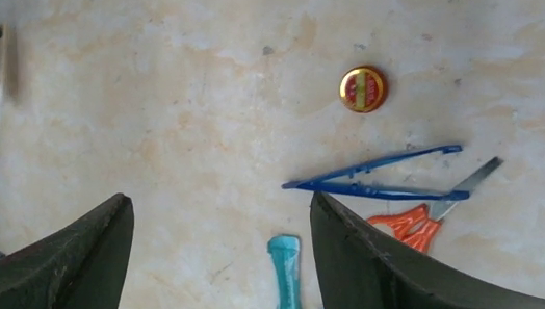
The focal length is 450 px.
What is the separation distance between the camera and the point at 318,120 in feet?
0.903

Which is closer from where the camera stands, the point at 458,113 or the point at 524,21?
the point at 524,21

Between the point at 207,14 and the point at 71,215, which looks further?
the point at 71,215

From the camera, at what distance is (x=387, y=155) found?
0.854ft

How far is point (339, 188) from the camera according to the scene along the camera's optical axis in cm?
27.3

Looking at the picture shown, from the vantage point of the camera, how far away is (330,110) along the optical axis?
10.65 inches

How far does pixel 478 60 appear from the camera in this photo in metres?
0.228

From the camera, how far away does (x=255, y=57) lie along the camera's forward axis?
0.939 feet

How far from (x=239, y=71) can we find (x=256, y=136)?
0.146 feet

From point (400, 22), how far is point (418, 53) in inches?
0.74

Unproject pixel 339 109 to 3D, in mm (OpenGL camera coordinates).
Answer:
(39, 26, -268)

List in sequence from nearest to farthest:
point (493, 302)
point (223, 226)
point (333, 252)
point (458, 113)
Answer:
1. point (493, 302)
2. point (333, 252)
3. point (458, 113)
4. point (223, 226)

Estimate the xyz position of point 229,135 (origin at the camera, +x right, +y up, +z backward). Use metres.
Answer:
(-0.030, 0.013, -0.310)

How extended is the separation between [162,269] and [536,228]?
0.269 m

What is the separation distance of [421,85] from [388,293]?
0.181 metres

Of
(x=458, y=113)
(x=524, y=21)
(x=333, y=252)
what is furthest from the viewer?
(x=458, y=113)

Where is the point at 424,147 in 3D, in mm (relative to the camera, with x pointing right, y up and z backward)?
(81, 4, -249)

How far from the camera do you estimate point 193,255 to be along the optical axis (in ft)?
1.153

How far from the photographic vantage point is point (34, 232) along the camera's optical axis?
46.0 centimetres

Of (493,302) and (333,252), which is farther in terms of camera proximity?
(333,252)

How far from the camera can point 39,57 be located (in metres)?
0.392

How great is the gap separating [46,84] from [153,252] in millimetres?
183
